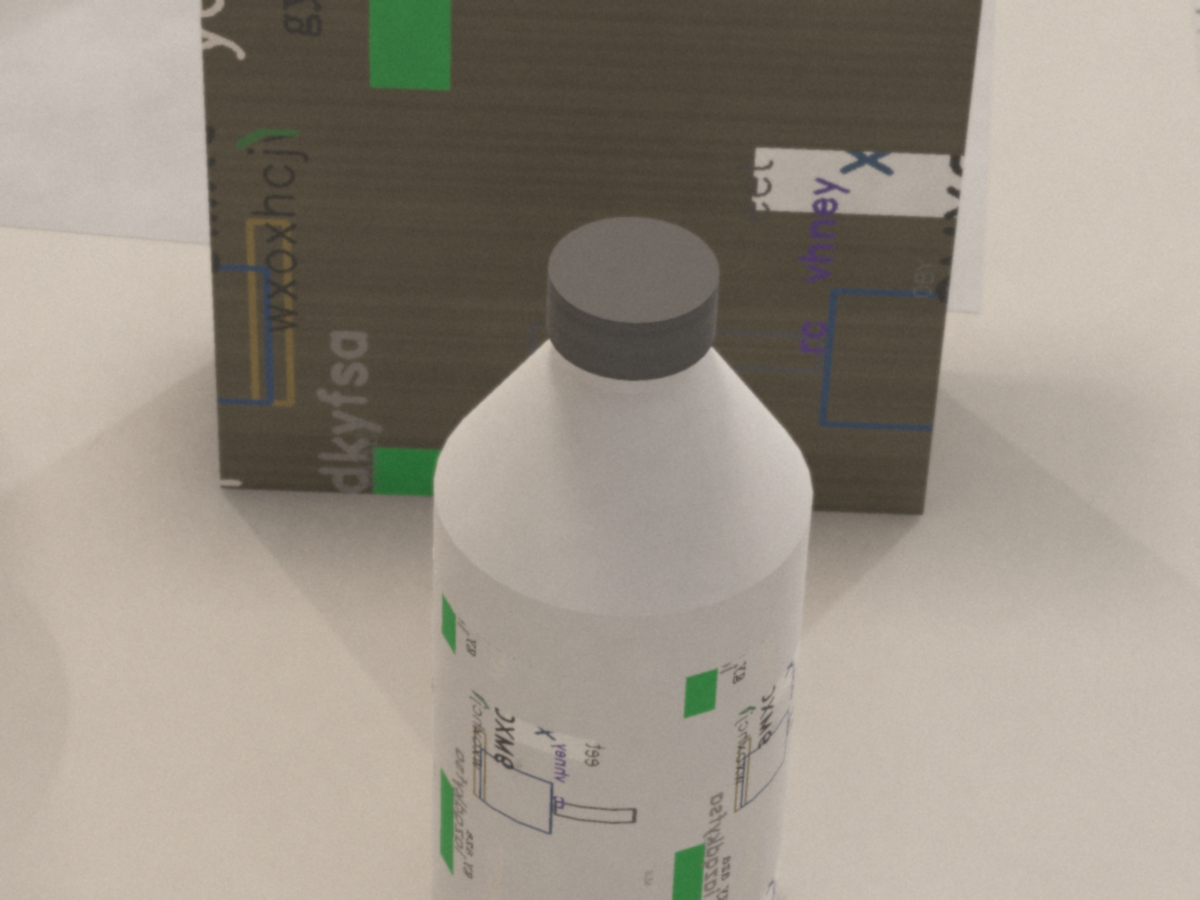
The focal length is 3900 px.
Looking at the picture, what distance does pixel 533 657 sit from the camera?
2.300 ft

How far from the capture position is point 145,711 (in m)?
0.83

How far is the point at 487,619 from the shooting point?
70.3cm

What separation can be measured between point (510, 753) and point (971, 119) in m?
0.34

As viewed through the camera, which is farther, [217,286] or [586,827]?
[217,286]

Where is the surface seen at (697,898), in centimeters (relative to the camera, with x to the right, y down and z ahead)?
(1.9, 8.5, 74.3)

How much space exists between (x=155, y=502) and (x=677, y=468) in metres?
0.23

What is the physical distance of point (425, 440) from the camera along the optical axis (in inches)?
34.43

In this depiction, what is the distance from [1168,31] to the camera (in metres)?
1.04

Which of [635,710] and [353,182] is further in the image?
[353,182]

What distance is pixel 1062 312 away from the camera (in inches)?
37.19

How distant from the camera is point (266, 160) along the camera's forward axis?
0.82 metres

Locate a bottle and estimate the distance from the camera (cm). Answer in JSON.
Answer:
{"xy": [617, 599], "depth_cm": 68.9}

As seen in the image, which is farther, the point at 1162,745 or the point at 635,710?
the point at 1162,745

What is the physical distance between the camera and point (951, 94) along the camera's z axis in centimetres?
80.9

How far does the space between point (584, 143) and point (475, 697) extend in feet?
0.49

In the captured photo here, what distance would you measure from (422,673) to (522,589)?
15.4 centimetres

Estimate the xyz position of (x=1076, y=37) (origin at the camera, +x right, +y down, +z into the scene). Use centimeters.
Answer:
(12.6, -10.9, 103.3)
